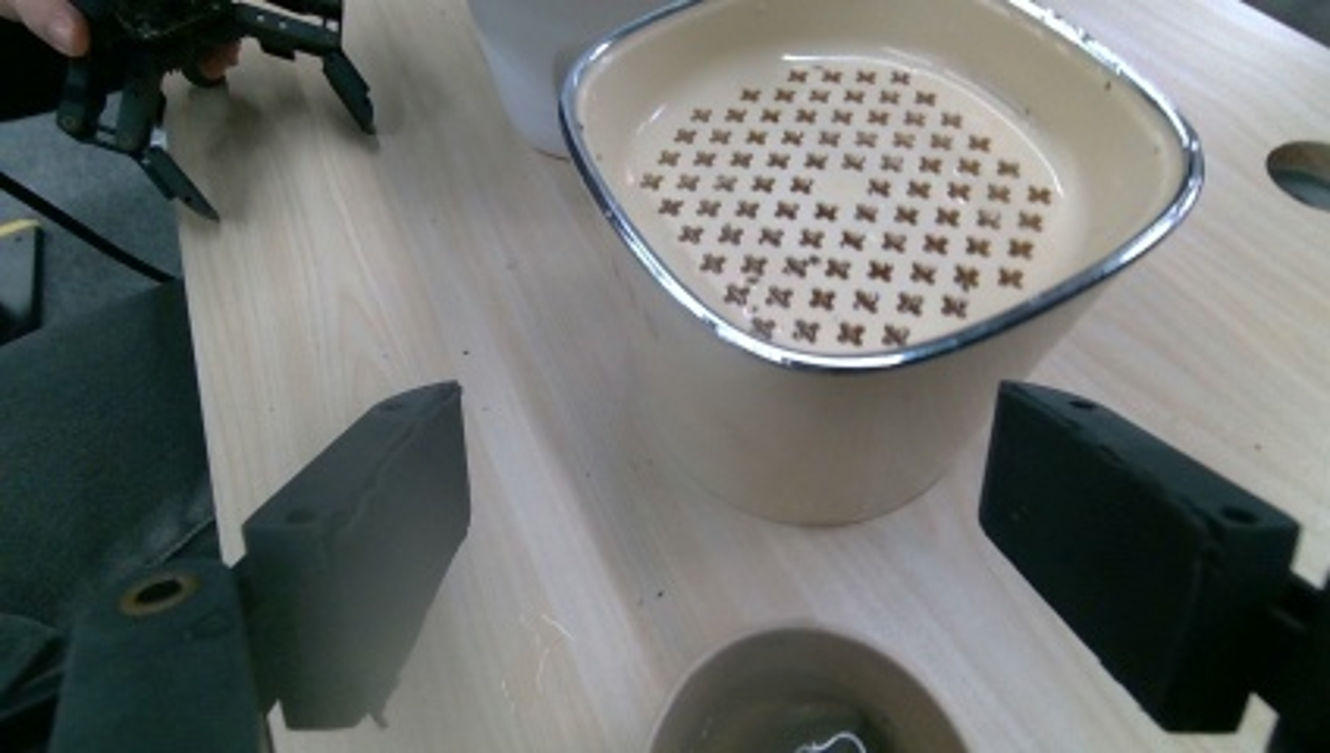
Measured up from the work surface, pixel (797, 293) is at 103 mm.
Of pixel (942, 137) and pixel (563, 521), pixel (563, 521) is lower.
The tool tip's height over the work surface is 149 mm.
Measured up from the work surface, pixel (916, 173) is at 104 mm.
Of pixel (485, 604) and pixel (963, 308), pixel (485, 604) is lower.
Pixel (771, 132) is 104 mm above the work surface.
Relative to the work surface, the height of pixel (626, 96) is 116 mm.
